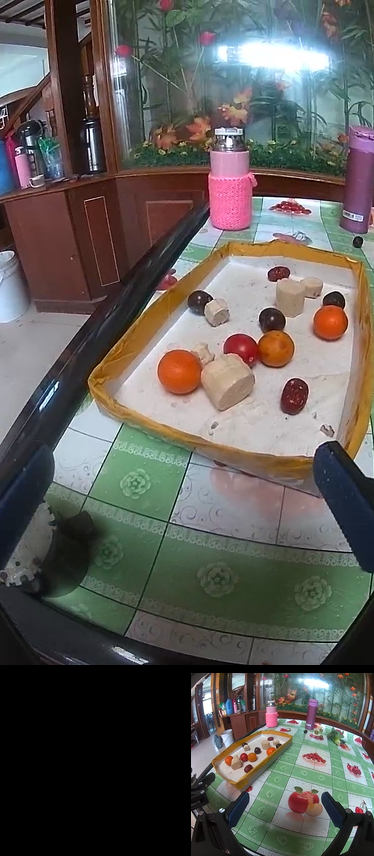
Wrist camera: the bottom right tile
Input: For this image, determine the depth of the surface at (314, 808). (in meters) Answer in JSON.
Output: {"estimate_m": 0.180}
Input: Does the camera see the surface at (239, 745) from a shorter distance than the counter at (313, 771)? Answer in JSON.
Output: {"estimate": false}
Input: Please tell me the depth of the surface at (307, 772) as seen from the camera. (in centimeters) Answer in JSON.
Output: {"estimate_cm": 26.6}
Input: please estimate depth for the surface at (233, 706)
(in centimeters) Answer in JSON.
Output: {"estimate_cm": 121.3}
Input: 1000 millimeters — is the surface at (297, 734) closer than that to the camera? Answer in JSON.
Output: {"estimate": true}
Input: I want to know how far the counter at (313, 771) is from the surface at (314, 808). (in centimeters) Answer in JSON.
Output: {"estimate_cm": 12.2}
